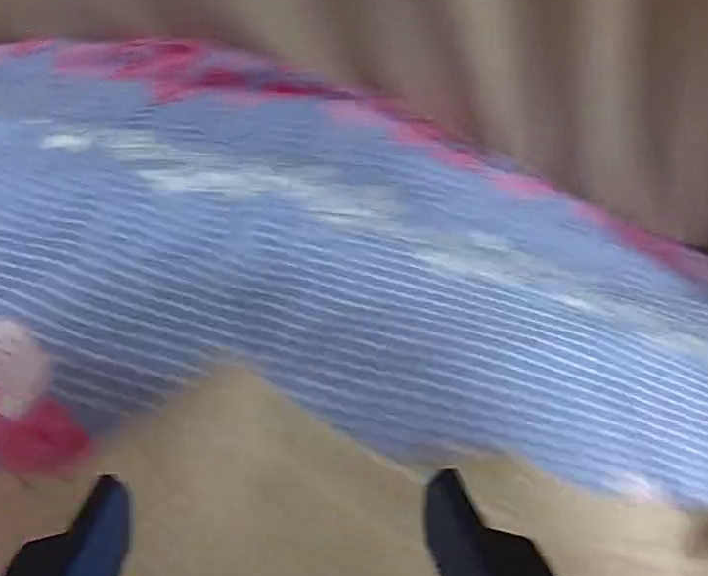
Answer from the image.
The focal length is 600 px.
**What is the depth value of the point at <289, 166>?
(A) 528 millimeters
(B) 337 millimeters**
(B) 337 millimeters

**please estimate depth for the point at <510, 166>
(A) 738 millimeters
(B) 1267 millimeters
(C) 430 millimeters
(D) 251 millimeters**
(C) 430 millimeters

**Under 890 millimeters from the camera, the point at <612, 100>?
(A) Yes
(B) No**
(A) Yes

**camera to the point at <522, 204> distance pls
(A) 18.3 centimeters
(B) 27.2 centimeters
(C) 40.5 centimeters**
(C) 40.5 centimeters

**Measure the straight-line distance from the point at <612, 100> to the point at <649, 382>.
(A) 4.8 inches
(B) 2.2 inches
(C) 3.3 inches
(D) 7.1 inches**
(D) 7.1 inches

